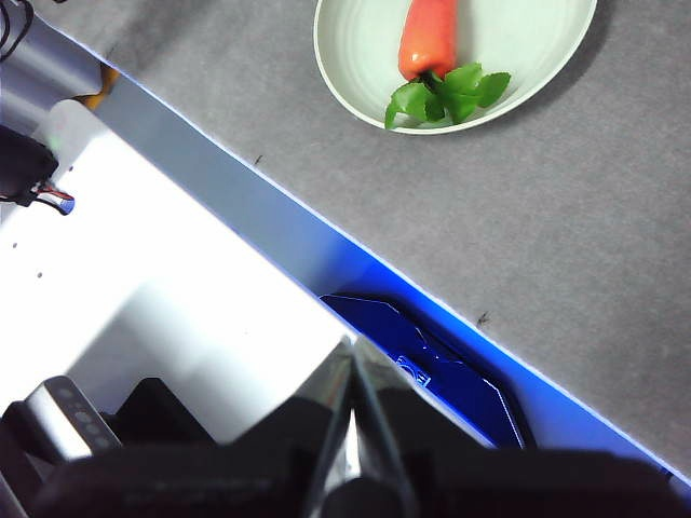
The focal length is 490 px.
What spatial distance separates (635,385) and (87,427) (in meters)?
0.318

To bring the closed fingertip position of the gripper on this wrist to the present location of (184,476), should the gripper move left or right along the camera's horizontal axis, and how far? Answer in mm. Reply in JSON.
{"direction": "left", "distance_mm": 18}

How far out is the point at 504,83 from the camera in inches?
12.47

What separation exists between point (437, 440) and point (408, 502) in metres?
0.012

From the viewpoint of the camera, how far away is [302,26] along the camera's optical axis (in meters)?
0.414

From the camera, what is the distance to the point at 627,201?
0.303 metres

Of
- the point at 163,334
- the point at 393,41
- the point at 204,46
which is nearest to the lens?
the point at 393,41

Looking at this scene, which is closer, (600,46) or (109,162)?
(600,46)

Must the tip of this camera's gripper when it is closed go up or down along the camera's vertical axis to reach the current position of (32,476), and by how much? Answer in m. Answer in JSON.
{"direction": "down", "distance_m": 0.092}

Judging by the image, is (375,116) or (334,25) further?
(334,25)

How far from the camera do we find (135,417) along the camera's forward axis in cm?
38.0

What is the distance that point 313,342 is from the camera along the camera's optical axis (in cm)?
35.2

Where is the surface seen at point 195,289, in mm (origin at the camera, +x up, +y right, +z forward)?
(-26, -129, 396)

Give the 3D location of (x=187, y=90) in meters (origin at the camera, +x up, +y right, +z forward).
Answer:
(0.152, -0.151, 0.442)

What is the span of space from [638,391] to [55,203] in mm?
496

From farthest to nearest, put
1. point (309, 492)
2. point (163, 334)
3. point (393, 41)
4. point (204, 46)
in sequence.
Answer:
point (204, 46) → point (163, 334) → point (393, 41) → point (309, 492)

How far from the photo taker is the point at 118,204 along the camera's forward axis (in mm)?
443

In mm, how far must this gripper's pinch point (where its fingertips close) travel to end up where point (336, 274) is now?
1068

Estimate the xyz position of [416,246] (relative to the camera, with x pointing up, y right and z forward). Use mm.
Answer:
(8, 44, 344)

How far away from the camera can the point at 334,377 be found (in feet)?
0.346

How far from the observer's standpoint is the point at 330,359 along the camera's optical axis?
115mm

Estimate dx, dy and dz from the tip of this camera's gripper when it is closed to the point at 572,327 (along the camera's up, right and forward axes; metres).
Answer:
(-0.017, 0.135, 0.167)

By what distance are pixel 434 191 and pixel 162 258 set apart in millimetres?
235

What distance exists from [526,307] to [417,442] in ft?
0.828

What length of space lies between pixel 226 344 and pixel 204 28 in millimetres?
291

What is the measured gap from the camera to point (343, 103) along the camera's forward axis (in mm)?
357
